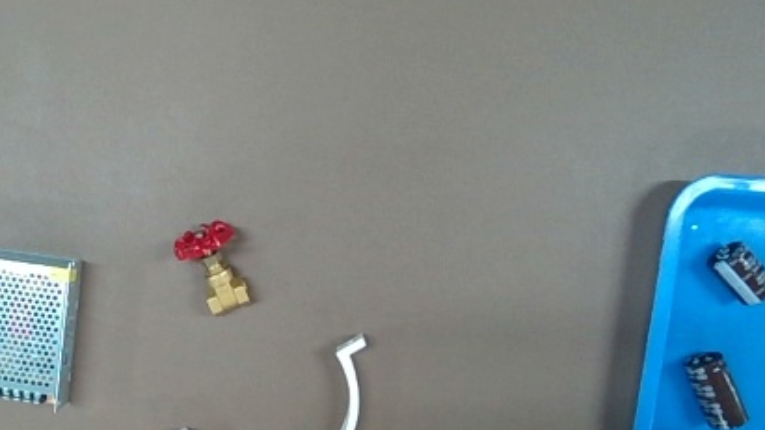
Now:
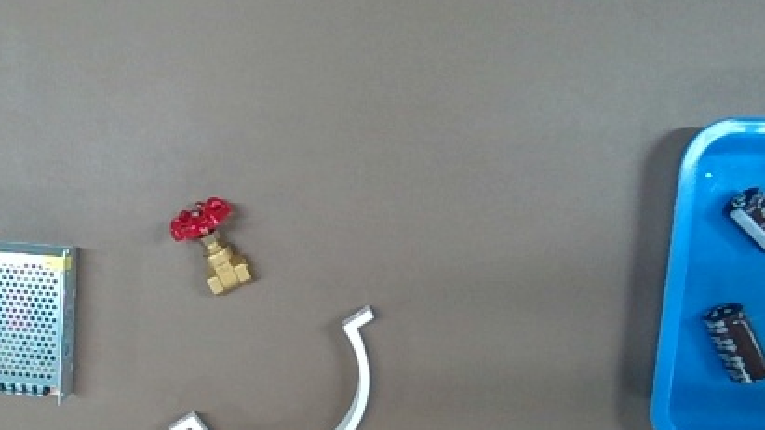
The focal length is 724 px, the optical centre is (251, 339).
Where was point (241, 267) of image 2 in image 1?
[240, 289]
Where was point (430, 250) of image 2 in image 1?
[424, 283]
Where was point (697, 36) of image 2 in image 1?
[688, 95]
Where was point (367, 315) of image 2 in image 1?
[360, 343]
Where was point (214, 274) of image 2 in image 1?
[214, 294]
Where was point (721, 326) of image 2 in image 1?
[701, 373]
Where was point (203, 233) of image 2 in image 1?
[206, 254]
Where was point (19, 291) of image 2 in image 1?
[24, 299]
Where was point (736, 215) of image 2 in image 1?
[719, 266]
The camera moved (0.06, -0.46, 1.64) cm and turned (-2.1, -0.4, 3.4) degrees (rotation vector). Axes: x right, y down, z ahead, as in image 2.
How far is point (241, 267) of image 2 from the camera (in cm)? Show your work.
Same point in image 1: (240, 289)
Lens distortion: small
Corrected for the turn = (240, 289) rotated by (2.1, 0.4, -3.4) degrees = (241, 263)
Disparity in y = 263 - 267 = -4 px, too small to triangulate
Depth by eye ~ 58.7 cm
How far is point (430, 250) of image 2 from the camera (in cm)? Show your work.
Same point in image 1: (424, 283)
Lens distortion: small
Corrected for the turn = (424, 283) rotated by (2.1, 0.4, -3.4) degrees = (426, 246)
Disparity in x = 426 - 430 = -4 px, too small to triangulate
Depth by eye ~ 59.8 cm
